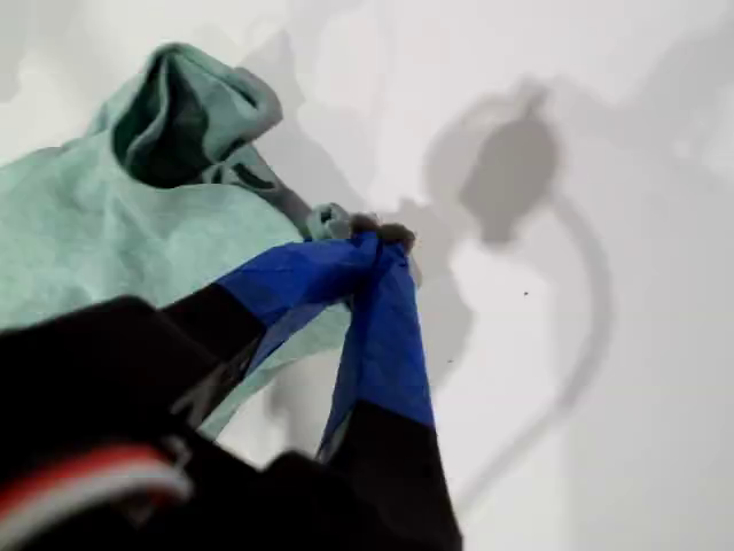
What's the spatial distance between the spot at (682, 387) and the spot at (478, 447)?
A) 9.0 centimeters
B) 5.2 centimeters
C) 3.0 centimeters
A
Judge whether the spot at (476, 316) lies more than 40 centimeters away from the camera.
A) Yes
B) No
B
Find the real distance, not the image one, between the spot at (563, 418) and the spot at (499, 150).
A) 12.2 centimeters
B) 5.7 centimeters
A
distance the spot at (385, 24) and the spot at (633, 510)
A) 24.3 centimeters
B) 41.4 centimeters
A
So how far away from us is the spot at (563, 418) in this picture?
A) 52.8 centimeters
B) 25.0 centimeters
B
